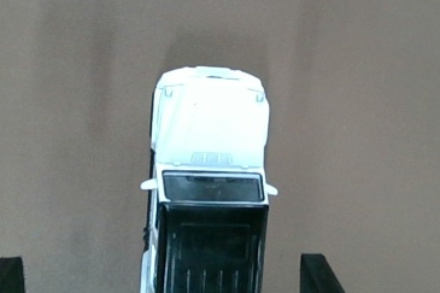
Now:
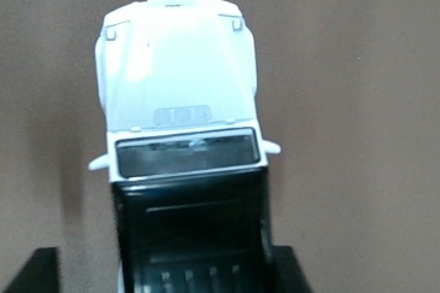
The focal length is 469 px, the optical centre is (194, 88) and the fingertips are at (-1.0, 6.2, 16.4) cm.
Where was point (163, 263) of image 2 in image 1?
[187, 263]
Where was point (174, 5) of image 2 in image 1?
[216, 76]
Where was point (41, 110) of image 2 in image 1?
[97, 131]
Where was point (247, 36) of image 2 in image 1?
[265, 106]
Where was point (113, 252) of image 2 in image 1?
[137, 247]
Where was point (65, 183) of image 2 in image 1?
[103, 187]
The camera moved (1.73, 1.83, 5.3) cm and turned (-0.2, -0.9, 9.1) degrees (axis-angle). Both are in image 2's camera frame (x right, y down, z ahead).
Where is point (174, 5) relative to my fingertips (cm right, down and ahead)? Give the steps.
Match in image 1: (216, 76)
Lens distortion: small
With the camera's turn undone = (216, 76) rotated by (0.2, 0.9, -9.1) degrees = (221, 70)
Shift in y = 70 − 5 = 65 px
Pixels from centre = 70 − 88 = -18 px
Depth = (focal length × move down − pixels from centre × move ahead) / shift = (469 × 1.83 − (-18) × 5.3) / 65 = (858.27 − (-95.4)) / 65 = 953.67 / 65 = 14.7 cm
Right of the camera = (x − centre x) × depth / focal length = (174 − 194) × 14.7 / 469 = -0.6 cm
Down from the camera = (y − centre y) × depth / focal length = (5 − 88) × 14.7 / 469 = -2.6 cm
From the fingertips = (right, down, depth) − fingertips = (-0.6, -2.6, 14.7) − (-1.0, 6.2, 16.4) = (0.4, -8.8, -1.7) cm
Is that point where the fingertips would close? no
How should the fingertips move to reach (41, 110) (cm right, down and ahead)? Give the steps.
Match in image 1: (97, 131)
Lens distortion: small
With the camera's turn undone = (97, 131) rotated by (0.2, 0.9, -9.1) degrees = (113, 143)
Shift in x = 113 − 41 = 72 px
Pixels from centre = 113 − 194 = -81 px
Depth = (focal length × move right − pixels from centre × move ahead) / shift = (469 × 1.73 − (-81) × 5.3) / 72 = (811.37 − (-429.3)) / 72 = 1240.67 / 72 = 17.2 cm
Right of the camera = (x − centre x) × depth / focal length = (41 − 194) × 17.2 / 469 = -5.6 cm
Down from the camera = (y − centre y) × depth / focal length = (110 − 88) × 17.2 / 469 = 0.8 cm
From the fingertips = (right, down, depth) − fingertips = (-5.6, 0.8, 17.2) − (-1.0, 6.2, 16.4) = (-4.6, -5.4, 0.8) cm
Is that point where the fingertips would close? no
